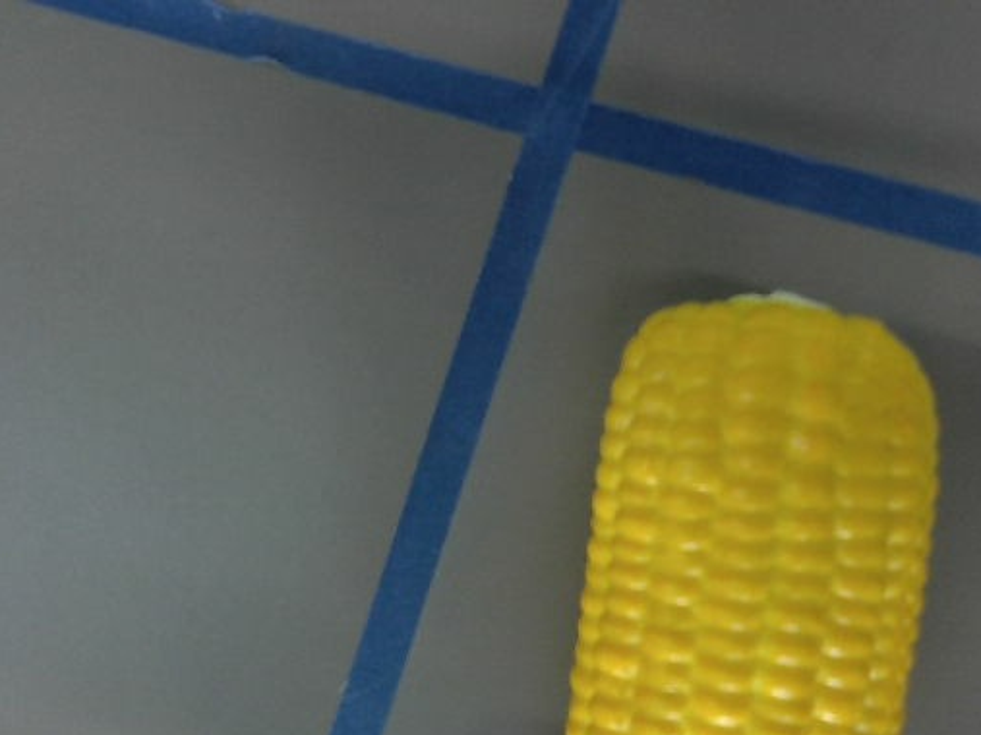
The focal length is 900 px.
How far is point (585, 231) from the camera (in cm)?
17.1
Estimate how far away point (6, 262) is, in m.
0.184
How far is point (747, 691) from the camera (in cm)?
12.3
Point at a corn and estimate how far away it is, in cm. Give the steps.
Position in the image: (765, 482)
Edges: (583, 600), (913, 640)
Size in the image = sqrt((913 - 583)^2 + (640 - 600)^2) = 332 px
True size ≈ 4.7 cm
Depth = focal length * true size / size in the image = 900 * 4.7 / 332 = 12.7 cm
